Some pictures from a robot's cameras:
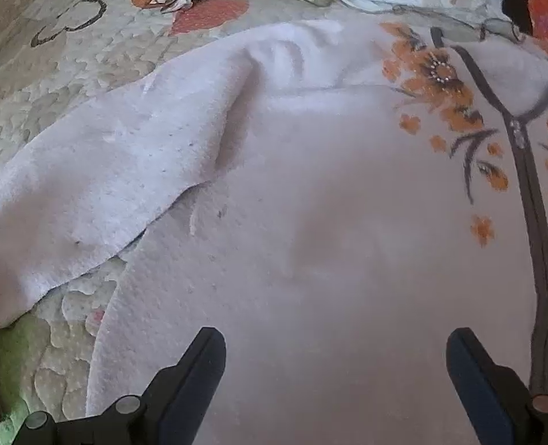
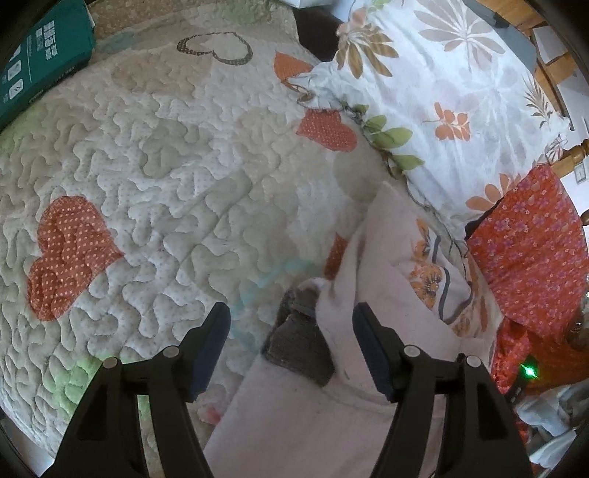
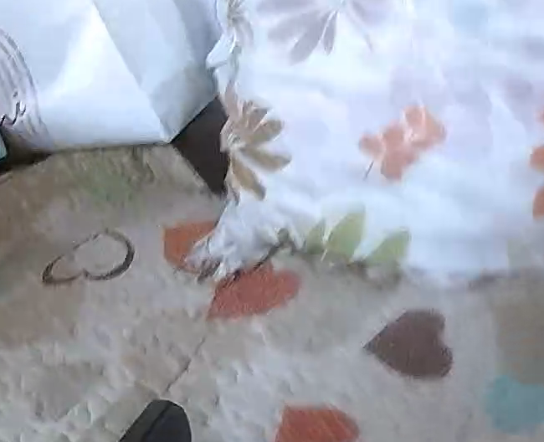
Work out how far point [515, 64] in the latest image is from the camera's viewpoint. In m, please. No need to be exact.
0.41 m

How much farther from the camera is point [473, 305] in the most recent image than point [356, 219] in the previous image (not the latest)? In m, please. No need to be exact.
0.17 m

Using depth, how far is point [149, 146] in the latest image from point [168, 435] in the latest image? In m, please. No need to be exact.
0.69 m

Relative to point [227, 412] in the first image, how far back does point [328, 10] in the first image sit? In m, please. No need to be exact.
0.19 m

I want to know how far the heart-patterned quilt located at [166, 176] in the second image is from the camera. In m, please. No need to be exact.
0.15 m

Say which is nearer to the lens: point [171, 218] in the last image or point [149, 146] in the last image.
Point [171, 218] in the last image

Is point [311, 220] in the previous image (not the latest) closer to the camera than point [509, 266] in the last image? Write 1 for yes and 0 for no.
1

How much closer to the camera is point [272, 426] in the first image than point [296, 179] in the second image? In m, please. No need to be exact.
0.09 m

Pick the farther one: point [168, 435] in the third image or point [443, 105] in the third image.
Point [443, 105] in the third image

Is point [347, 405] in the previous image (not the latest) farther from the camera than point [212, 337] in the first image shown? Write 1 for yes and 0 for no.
1

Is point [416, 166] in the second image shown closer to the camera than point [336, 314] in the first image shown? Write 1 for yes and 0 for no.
0

